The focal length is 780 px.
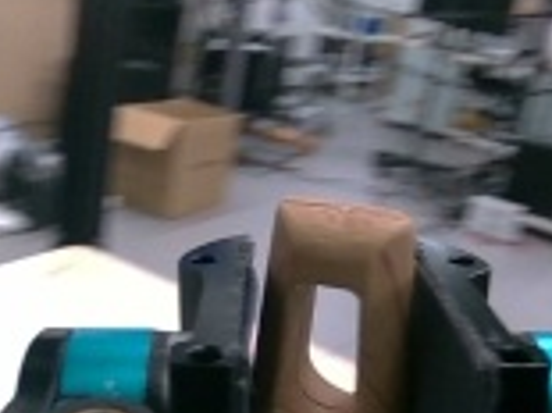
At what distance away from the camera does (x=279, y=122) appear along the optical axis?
404.8cm

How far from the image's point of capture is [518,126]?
351.7cm

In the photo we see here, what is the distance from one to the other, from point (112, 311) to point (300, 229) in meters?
0.596

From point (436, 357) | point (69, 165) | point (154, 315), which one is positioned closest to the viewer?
point (436, 357)

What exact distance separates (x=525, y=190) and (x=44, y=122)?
81.74 inches

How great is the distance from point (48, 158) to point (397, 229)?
2.591 metres

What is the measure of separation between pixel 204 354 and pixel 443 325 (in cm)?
2.7

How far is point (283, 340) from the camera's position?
0.319 feet

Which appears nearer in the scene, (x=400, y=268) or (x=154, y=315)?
(x=400, y=268)

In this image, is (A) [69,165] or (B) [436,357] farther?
(A) [69,165]

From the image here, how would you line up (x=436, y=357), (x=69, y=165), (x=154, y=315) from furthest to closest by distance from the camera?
(x=69, y=165) > (x=154, y=315) > (x=436, y=357)

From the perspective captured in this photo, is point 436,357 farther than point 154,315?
No

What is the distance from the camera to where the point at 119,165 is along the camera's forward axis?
277.5 cm

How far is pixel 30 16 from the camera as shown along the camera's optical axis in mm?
3106

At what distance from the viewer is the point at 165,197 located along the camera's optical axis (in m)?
2.721

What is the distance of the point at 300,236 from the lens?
3.76 inches

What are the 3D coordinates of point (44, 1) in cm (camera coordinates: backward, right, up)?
(-315.1, -93.2, 81.7)

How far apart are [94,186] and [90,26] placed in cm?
30.3

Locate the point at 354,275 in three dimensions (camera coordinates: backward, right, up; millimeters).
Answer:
(-95, 10, -9)

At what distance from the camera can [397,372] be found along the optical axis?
96 mm

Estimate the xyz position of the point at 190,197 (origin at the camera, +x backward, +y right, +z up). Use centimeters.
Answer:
(-281.7, -31.2, 2.8)

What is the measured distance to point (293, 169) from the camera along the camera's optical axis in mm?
3640
